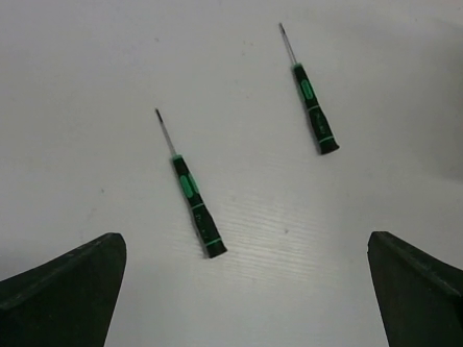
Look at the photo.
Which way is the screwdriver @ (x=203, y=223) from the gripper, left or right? The screwdriver @ (x=203, y=223)? left.
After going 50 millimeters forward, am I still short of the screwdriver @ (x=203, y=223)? Yes
